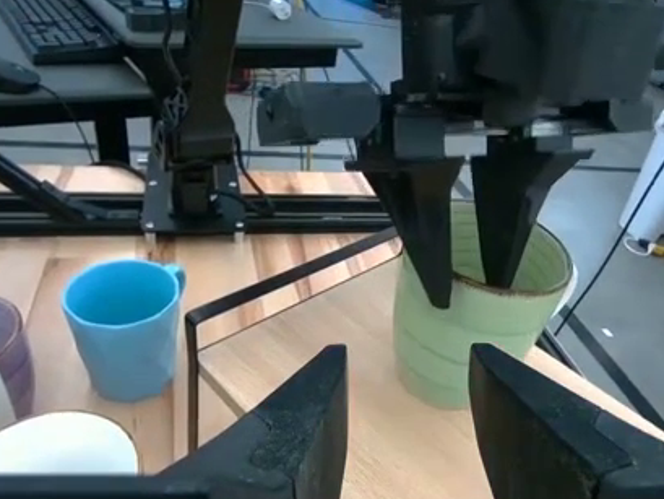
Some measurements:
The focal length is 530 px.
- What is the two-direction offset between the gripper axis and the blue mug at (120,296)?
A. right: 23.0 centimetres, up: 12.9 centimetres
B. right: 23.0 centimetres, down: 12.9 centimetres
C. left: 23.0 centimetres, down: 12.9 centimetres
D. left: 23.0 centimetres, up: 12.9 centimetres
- C. left: 23.0 centimetres, down: 12.9 centimetres
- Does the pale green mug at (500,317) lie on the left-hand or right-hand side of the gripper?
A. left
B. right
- B. right
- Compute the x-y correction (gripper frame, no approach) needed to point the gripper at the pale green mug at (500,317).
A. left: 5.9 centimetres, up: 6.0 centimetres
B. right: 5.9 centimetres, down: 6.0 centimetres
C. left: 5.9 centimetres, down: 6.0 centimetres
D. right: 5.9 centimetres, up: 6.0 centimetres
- B. right: 5.9 centimetres, down: 6.0 centimetres
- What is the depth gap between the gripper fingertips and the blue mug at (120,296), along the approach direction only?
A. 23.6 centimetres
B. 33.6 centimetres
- B. 33.6 centimetres
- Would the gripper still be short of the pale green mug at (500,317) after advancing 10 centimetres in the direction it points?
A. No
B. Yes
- B. Yes
